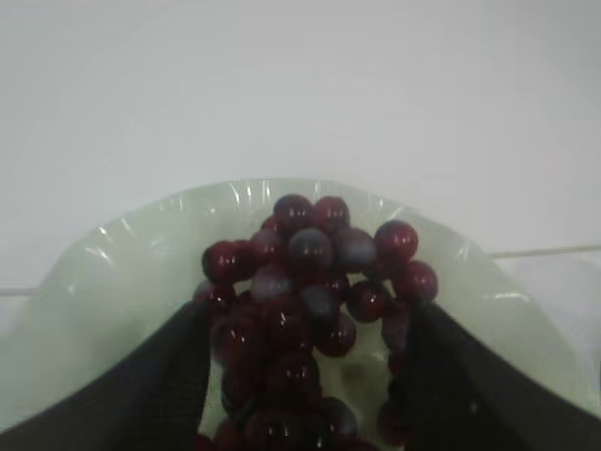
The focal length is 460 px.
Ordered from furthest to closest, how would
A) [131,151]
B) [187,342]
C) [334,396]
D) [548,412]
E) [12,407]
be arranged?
[131,151], [334,396], [12,407], [187,342], [548,412]

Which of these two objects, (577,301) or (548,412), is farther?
(577,301)

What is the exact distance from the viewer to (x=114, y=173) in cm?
28.2

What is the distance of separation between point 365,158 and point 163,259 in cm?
18.5

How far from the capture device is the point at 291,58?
16.29 inches

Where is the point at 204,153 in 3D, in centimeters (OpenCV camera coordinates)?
(-6.5, -3.7, 30.7)

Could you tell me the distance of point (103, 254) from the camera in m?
0.173

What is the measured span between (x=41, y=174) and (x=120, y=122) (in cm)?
6.5

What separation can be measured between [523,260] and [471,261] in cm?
9.4

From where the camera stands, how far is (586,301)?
0.265m

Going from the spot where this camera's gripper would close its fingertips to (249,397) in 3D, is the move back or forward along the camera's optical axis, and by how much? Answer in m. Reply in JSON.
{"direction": "forward", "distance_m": 0.035}

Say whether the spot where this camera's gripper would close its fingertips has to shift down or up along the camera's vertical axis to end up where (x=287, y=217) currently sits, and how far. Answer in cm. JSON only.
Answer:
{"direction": "up", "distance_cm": 2.8}

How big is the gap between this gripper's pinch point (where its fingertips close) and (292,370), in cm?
3.7

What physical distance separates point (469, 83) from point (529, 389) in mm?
399

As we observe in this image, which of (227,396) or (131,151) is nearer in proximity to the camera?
(227,396)

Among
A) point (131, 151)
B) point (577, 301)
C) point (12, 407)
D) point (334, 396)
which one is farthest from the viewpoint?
point (131, 151)

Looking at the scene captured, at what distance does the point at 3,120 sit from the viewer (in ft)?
0.983

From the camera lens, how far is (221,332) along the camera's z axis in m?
0.160

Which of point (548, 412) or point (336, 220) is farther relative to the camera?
point (336, 220)

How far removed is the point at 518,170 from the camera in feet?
1.133

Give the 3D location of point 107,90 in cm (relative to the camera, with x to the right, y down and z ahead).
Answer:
(-14.2, -8.7, 34.0)

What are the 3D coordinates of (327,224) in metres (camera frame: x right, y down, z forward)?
(0.011, 0.006, 0.203)

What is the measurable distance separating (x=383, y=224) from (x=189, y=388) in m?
0.126

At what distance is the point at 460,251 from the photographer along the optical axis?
208 mm

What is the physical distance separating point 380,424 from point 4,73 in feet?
1.117

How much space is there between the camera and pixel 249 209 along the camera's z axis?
0.652ft

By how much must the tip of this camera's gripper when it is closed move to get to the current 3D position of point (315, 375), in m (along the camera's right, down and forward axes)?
(0.002, 0.024, 0.035)
